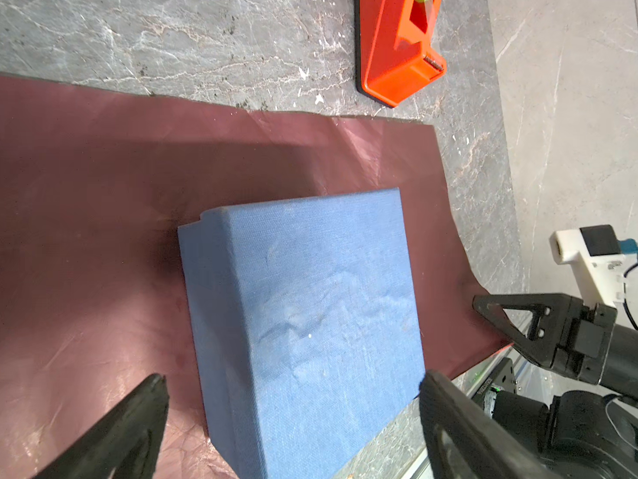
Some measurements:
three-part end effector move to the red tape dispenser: Right by 98mm, up by 138mm, forward by 259mm.
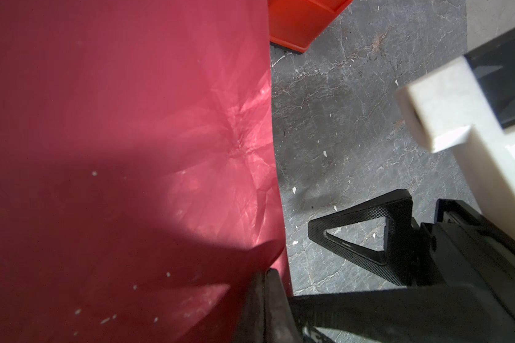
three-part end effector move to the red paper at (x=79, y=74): Left by 49mm, up by 84mm, back by 1mm.
